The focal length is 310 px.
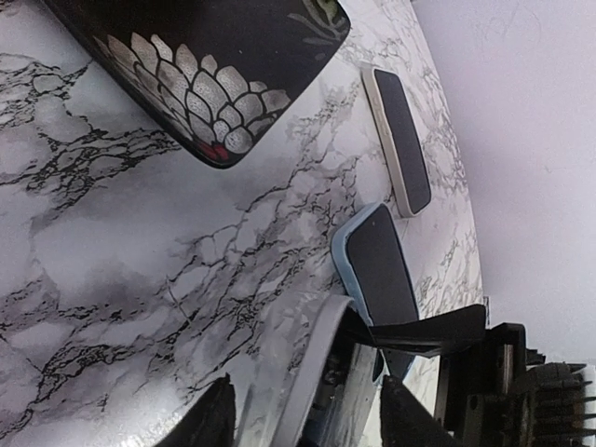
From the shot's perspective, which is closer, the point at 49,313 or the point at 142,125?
the point at 49,313

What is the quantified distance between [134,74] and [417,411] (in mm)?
142

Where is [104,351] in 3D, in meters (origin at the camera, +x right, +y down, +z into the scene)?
(-0.075, 0.046, 0.097)

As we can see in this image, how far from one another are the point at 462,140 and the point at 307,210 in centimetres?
55.8

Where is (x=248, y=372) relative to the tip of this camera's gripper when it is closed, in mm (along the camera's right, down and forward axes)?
(-29, 18, 52)

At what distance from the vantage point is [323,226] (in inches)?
7.90

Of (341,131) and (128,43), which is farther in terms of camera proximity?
(341,131)

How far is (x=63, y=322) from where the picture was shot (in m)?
0.087

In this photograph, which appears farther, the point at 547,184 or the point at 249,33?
the point at 547,184

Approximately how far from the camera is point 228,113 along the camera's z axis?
0.132 m

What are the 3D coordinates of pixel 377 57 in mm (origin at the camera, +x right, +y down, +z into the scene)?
(82, -192, 307)

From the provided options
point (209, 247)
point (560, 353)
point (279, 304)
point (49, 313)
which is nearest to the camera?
point (49, 313)

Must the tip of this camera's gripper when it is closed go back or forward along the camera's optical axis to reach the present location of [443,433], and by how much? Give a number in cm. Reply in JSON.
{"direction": "back", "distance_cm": 3.5}

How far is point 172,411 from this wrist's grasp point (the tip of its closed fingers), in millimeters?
66

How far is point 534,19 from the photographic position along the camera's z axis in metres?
0.420

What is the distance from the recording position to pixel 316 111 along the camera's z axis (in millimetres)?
209

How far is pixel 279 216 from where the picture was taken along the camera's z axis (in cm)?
17.4

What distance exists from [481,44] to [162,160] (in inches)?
26.87

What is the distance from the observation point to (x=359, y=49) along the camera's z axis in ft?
0.909

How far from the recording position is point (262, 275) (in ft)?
0.523

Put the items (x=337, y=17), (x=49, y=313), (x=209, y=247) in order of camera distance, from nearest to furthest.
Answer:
(x=49, y=313), (x=209, y=247), (x=337, y=17)

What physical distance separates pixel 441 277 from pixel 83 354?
1.253 ft

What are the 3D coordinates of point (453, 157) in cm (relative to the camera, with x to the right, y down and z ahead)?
(25.9, -12.4, 49.2)

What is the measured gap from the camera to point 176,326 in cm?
12.1

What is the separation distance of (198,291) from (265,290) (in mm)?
39

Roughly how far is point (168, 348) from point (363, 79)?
26.5 cm

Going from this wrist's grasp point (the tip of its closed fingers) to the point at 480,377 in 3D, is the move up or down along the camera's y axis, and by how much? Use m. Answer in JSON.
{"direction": "down", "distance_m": 0.036}
